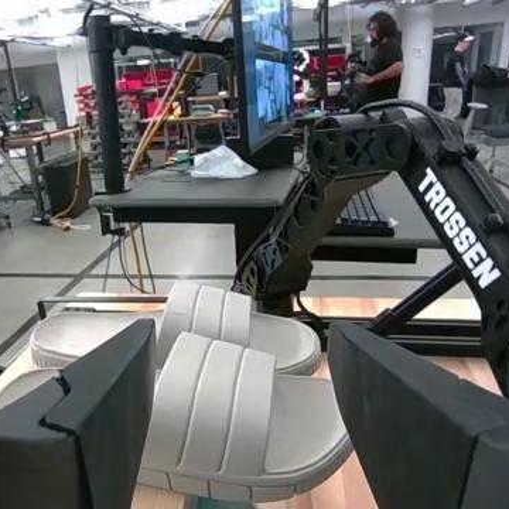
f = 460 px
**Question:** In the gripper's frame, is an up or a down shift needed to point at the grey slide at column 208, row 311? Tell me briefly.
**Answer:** It's down in the gripper's frame.

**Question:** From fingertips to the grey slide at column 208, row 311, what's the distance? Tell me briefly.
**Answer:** roughly 267 millimetres

